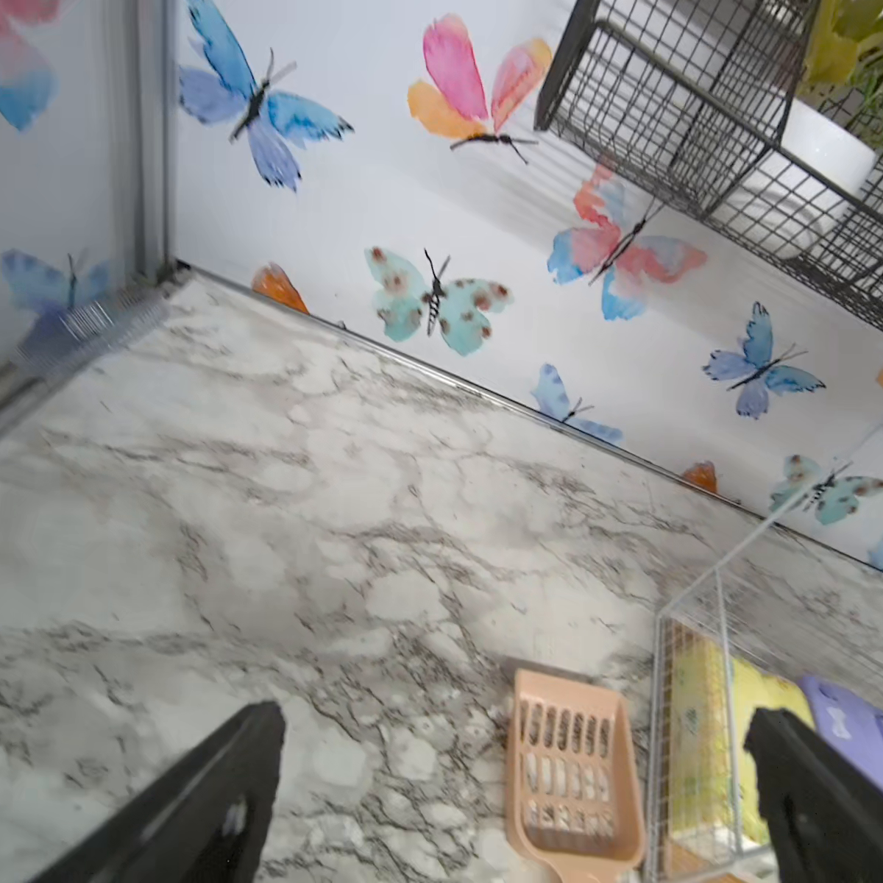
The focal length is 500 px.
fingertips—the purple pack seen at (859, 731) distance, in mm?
391 mm.
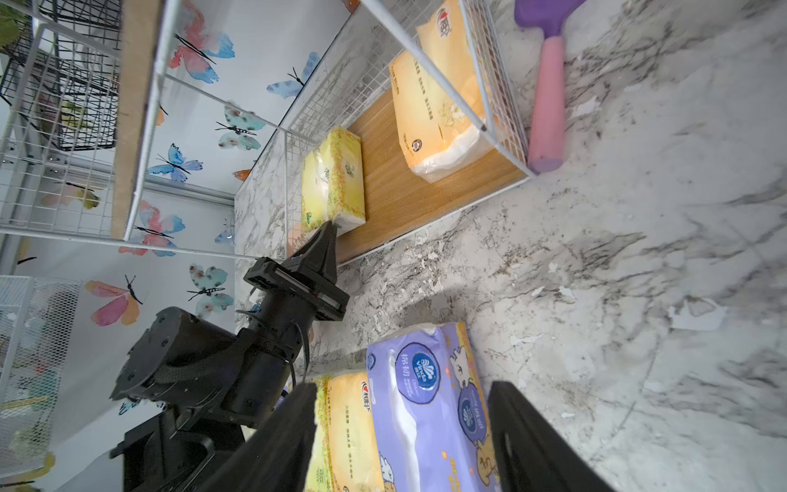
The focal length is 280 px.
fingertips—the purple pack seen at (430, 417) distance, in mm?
148 mm.
